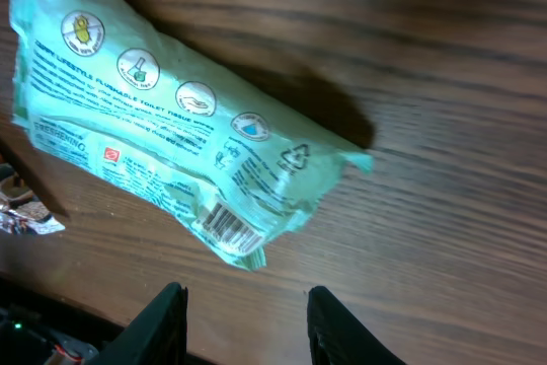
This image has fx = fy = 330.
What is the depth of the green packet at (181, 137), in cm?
10.8
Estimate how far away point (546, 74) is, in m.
0.085
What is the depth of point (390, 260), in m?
0.149
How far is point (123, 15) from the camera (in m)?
0.096
